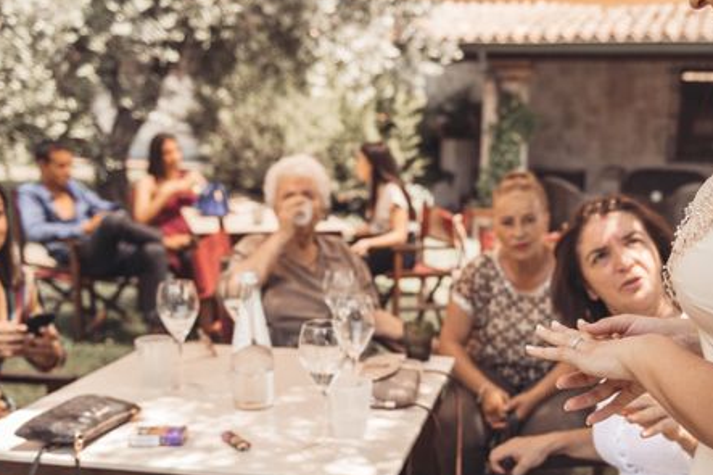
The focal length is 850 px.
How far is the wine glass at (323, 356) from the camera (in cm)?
228.1
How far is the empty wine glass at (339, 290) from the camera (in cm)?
351.4
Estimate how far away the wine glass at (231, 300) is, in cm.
305.6
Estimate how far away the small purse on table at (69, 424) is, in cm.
220.6
